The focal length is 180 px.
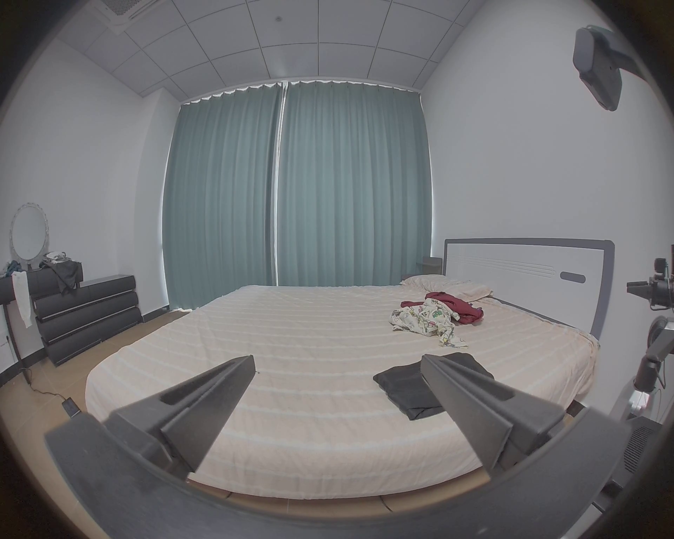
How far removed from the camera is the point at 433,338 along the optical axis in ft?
2.212

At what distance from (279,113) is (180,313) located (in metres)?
2.694

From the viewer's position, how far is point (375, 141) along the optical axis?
71.15 inches

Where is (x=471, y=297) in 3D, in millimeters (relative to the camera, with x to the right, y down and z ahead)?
(943, 195, 1084)

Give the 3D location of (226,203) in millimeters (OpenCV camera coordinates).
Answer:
(-1232, -741, 1782)

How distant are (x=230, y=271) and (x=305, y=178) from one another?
1.325m

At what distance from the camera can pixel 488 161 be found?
1.009 meters

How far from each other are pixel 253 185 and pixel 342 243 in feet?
3.837

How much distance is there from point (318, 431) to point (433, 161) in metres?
2.496

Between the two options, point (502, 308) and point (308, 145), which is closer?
point (502, 308)

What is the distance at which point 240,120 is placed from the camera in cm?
164.1

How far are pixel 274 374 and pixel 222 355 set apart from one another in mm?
220

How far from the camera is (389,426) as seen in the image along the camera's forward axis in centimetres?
30.5

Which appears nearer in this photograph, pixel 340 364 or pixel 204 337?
pixel 340 364

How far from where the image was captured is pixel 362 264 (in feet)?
6.478

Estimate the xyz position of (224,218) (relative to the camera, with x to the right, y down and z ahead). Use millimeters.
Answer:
(-1256, -580, 1802)

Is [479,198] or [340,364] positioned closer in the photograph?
[340,364]

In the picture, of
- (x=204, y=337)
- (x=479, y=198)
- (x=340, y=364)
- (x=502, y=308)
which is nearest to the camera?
(x=340, y=364)

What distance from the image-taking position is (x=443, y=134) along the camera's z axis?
1.497m

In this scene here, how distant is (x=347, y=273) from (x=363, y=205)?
0.761 metres

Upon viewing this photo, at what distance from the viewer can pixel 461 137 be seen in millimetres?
1244

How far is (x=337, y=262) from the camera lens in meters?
1.951

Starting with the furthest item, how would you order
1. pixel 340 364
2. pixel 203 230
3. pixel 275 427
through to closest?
pixel 203 230, pixel 340 364, pixel 275 427
